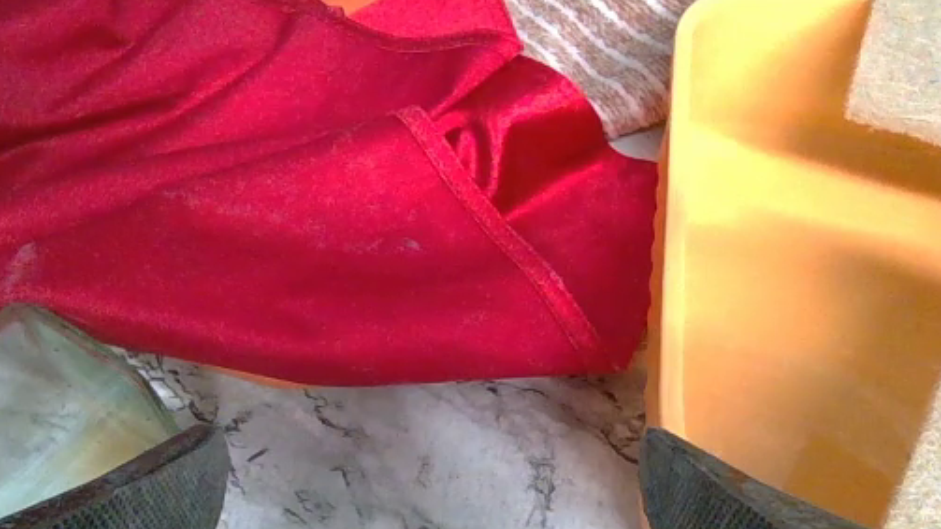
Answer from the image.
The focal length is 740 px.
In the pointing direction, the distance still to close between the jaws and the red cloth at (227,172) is 11cm.
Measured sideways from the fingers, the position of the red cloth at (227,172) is 6cm to the left.
